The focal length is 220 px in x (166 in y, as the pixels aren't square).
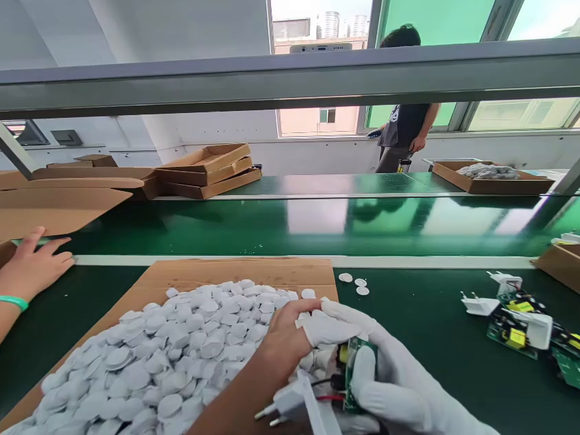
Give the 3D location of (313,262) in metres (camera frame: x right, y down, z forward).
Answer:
(0.048, 0.123, 0.450)

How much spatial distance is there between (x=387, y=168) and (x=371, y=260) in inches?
60.08

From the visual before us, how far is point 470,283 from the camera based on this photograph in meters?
0.393

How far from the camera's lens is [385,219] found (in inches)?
109.74

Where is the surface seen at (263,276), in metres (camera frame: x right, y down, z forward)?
(-0.051, 0.153, 0.431)

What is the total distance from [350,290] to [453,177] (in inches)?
35.76

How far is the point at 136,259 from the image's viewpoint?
0.512 m

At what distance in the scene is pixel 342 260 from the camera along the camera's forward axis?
459 millimetres

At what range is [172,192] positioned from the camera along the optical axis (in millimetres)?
1009

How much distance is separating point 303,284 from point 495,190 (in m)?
1.869

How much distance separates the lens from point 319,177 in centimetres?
128.2

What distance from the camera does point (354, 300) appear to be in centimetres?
38.1

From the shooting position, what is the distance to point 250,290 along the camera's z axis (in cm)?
35.7

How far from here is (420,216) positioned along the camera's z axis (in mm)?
3194

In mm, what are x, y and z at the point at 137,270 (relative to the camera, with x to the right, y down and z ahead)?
(-341, 158, 493)
